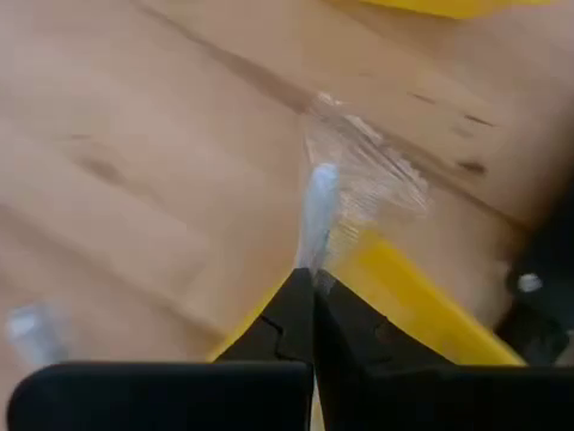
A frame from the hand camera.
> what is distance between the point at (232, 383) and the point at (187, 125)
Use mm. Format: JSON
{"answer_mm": 193}
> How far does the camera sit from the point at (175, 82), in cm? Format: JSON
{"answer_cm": 20.6}
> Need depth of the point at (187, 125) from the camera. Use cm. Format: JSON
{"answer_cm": 20.9}
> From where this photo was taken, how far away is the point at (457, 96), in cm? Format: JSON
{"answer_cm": 20.7}
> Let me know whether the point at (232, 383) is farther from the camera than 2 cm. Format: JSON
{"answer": true}
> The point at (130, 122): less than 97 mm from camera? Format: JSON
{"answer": false}
